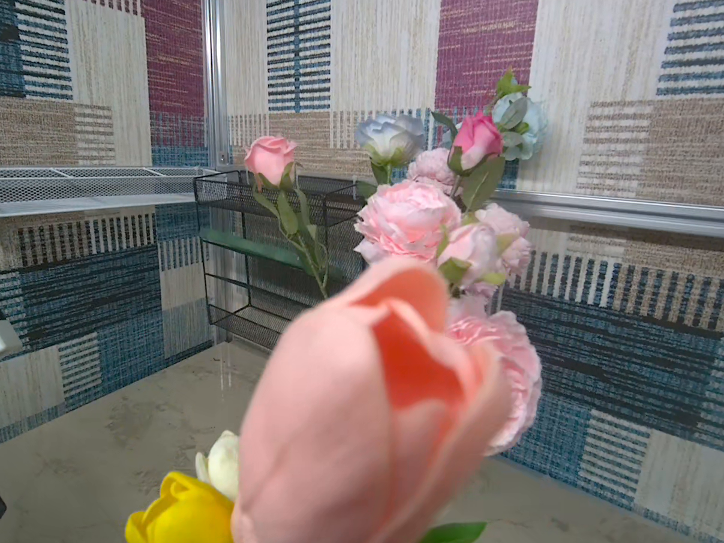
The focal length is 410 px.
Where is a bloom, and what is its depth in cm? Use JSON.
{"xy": [403, 218], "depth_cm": 27.3}
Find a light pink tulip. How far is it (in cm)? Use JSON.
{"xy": [348, 485], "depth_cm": 6.7}
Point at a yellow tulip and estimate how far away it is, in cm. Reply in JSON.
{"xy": [180, 538], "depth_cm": 14.4}
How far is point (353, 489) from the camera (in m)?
0.067
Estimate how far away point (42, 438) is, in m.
0.657
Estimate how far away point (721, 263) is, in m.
0.480
